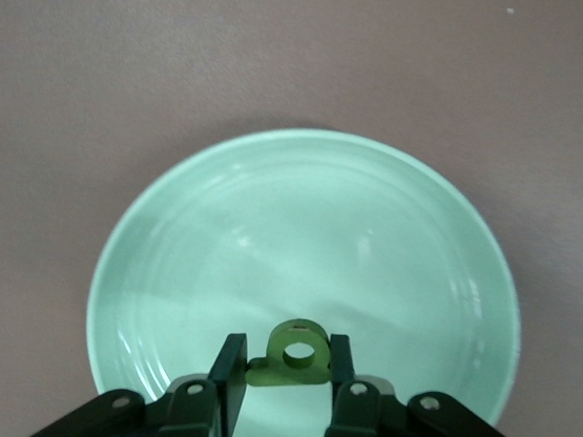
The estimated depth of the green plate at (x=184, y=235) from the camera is 0.20 metres.
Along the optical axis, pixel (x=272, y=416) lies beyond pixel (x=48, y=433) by 0.12 metres.
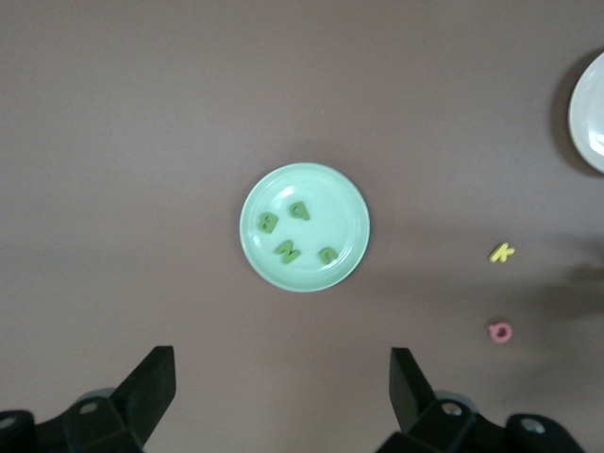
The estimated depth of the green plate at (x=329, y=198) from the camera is 0.58 metres.
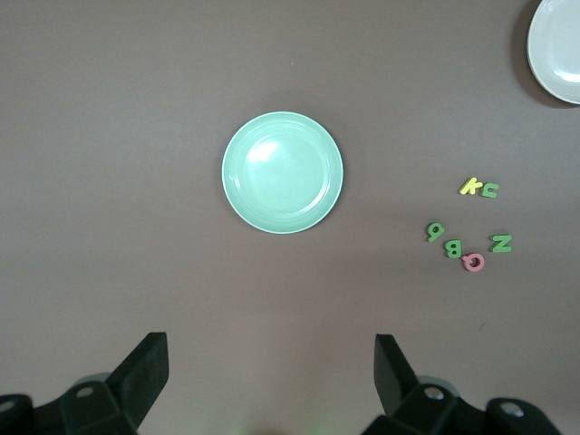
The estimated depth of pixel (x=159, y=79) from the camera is 0.58 metres.
